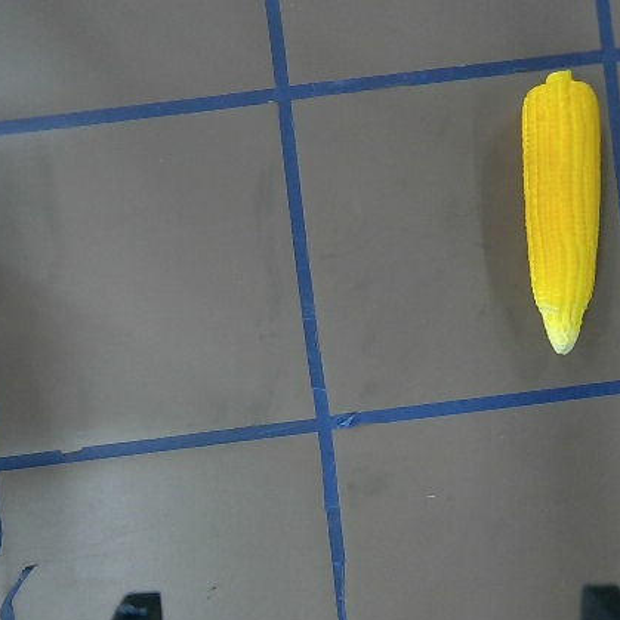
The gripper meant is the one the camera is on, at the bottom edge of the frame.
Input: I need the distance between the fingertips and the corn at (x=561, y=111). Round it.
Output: 15 in
